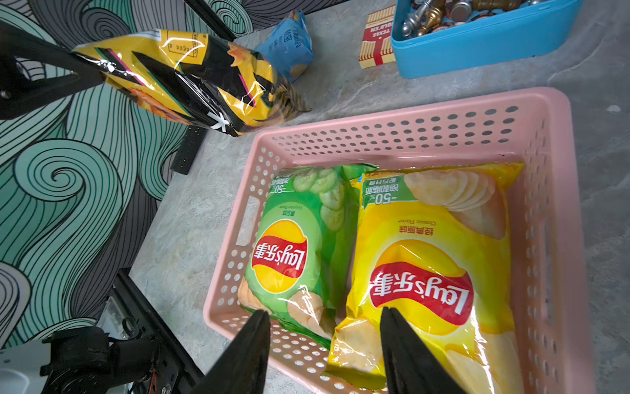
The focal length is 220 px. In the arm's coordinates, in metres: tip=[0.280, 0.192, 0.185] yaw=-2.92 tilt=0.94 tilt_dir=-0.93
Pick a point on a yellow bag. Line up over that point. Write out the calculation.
Yellow bag: at (431, 267)
Where the gripper would land: (387, 304)
Gap right in the image ≈ 0.039 m
Gap up in the image ≈ 0.026 m
Image right, in the arm's axes = (cos(yaw), sin(yaw)) = (cos(-2.92), sin(-2.92)) = (-0.976, -0.220)
Image up, in the arm's axes = (-sin(yaw), cos(yaw)) = (0.220, -0.976)
Move = gap right × image right + gap up × image up = 0.039 × (-0.976, -0.220) + 0.026 × (0.220, -0.976) = (-0.032, -0.034) m
New position = tip + move = (0.280, 0.192) + (-0.032, -0.034) = (0.248, 0.158) m
Distance to move = √((-0.032)² + (-0.034)²) = 0.047 m
Lined up before moving (within 0.02 m)? 0.047 ≥ 0.02, so no
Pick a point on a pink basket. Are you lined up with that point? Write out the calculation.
Pink basket: at (517, 125)
Where the gripper would land: (387, 304)
Gap right in the image ≈ 0.124 m
Gap up in the image ≈ 0.140 m
Image right, in the arm's axes = (cos(yaw), sin(yaw)) = (cos(-2.92), sin(-2.92)) = (-0.976, -0.220)
Image up, in the arm's axes = (-sin(yaw), cos(yaw)) = (0.220, -0.976)
Move = gap right × image right + gap up × image up = 0.124 × (-0.976, -0.220) + 0.140 × (0.220, -0.976) = (-0.090, -0.164) m
New position = tip + move = (0.280, 0.192) + (-0.090, -0.164) = (0.190, 0.028) m
Distance to move = √((-0.090)² + (-0.164)²) = 0.187 m
Lined up (within 0.02 m)? 0.187 ≥ 0.02, so no
